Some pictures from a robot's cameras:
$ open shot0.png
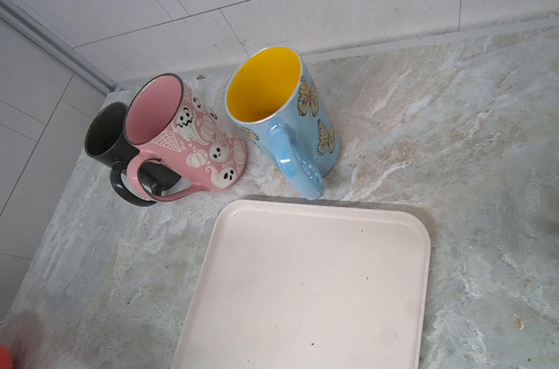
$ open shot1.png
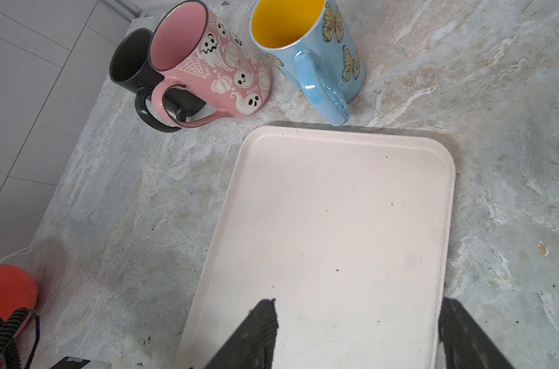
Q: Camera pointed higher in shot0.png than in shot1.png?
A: Yes.
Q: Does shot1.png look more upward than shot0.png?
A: No.
